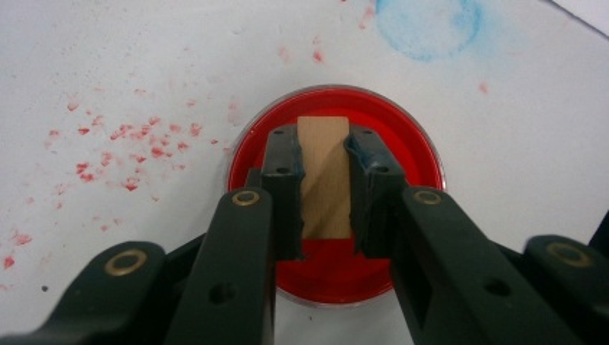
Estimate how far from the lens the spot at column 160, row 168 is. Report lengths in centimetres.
About 12.5 cm

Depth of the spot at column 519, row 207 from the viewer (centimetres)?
About 12.5 cm

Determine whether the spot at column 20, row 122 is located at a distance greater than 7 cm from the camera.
Yes

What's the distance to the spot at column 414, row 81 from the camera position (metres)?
About 0.131 m

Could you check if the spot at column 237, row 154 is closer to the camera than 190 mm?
Yes

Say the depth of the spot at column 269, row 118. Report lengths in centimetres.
About 11.2 cm

